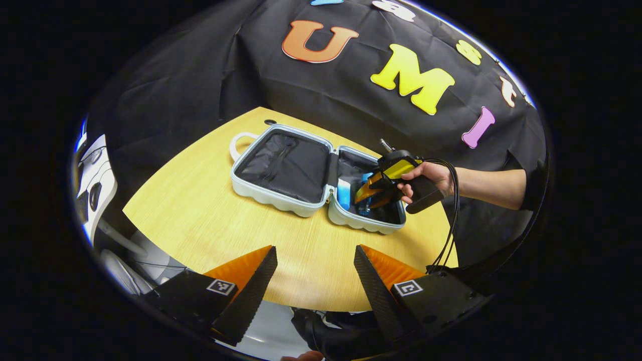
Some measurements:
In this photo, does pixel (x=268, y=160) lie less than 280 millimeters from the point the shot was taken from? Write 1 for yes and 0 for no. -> 0
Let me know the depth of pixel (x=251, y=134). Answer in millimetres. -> 417 millimeters
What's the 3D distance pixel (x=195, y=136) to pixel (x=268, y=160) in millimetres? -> 622 millimeters
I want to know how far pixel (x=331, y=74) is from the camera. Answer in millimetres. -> 512 millimeters
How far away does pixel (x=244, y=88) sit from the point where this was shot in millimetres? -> 579 millimeters
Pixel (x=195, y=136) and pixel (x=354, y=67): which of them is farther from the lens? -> pixel (x=195, y=136)
